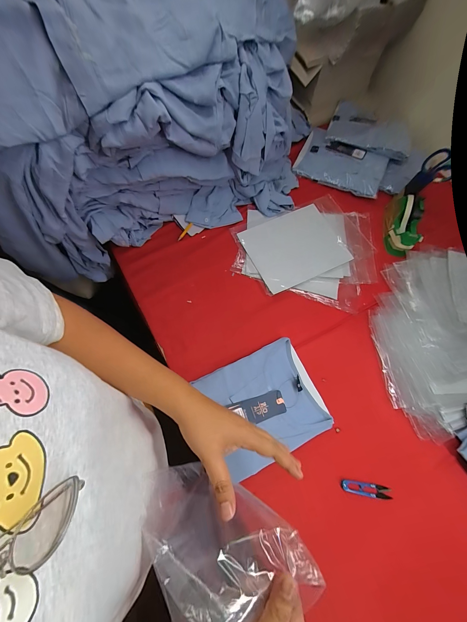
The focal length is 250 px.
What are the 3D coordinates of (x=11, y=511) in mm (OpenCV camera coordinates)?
(-142, 129, 159)

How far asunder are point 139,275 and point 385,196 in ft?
2.522

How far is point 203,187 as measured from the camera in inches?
25.62

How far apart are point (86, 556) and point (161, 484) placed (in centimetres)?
14.8

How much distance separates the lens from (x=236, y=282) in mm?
641

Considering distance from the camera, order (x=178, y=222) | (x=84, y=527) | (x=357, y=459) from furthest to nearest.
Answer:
1. (x=178, y=222)
2. (x=357, y=459)
3. (x=84, y=527)

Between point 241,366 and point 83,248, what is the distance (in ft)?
1.536

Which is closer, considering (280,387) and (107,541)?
(107,541)

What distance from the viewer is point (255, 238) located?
26.65 inches

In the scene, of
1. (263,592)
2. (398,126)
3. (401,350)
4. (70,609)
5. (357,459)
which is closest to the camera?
(70,609)

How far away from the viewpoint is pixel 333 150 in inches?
31.31

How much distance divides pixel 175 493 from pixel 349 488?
1.196 feet

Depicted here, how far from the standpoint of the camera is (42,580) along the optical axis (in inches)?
6.12

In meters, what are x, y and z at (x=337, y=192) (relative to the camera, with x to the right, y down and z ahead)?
(0.323, -0.368, 0.768)

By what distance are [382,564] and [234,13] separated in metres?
1.176

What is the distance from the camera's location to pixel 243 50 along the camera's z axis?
0.487m

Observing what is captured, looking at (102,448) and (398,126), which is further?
(398,126)

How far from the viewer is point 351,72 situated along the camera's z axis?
781mm

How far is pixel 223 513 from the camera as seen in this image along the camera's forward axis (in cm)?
26.8

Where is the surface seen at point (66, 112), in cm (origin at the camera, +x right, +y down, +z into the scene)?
(-27.1, -32.3, 40.2)

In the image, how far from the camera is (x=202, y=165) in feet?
1.929

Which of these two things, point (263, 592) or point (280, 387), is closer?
point (263, 592)

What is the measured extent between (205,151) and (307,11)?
0.533m
